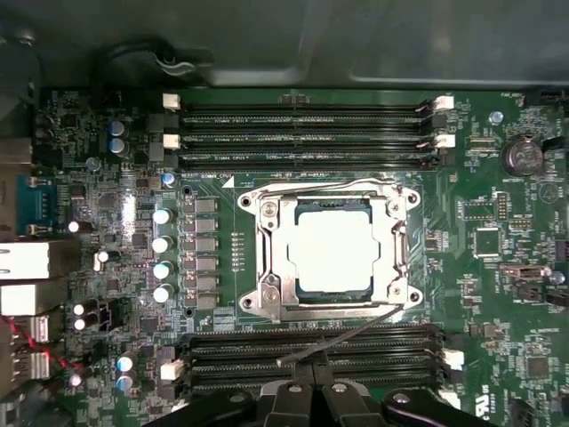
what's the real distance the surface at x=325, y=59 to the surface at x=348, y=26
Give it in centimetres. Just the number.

2.9

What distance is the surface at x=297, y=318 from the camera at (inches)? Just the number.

7.6

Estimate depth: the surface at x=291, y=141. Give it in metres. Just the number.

0.194

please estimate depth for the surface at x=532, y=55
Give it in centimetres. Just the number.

16.8

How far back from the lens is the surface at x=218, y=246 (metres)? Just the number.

0.193

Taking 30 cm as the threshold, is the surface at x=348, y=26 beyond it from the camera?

no

